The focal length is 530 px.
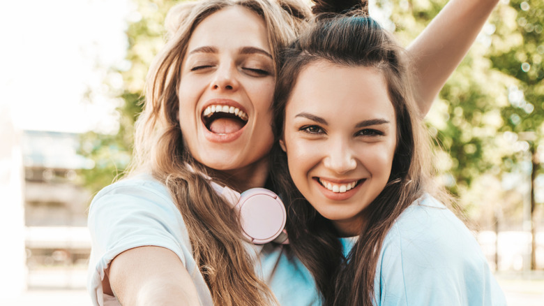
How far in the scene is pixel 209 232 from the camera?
201cm

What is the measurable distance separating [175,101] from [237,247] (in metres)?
0.95

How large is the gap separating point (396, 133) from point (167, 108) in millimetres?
1126

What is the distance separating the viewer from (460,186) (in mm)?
11992

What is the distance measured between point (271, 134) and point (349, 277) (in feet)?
2.47

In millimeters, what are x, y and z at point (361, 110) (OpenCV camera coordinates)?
(356, -170, 2090)

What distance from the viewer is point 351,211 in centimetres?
219

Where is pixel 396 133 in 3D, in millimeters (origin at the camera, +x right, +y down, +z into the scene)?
(542, -83, 2291)

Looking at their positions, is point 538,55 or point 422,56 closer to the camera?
point 422,56

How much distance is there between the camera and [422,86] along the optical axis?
2.71 meters

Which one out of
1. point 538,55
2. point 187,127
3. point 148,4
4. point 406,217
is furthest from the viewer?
point 538,55

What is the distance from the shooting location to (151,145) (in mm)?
2531

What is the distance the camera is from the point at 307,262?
2.23 metres

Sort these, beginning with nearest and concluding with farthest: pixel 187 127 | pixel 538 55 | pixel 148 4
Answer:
pixel 187 127
pixel 148 4
pixel 538 55

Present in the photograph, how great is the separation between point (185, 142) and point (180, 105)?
182 mm

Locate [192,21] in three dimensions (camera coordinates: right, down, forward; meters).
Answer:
(-0.37, -0.62, 2.47)

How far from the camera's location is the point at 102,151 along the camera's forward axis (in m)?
11.0

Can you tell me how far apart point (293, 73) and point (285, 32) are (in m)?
0.31

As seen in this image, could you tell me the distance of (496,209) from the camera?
13.6 meters

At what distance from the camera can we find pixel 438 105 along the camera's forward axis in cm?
977

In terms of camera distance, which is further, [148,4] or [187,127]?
[148,4]

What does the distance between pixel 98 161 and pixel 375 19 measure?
964 cm
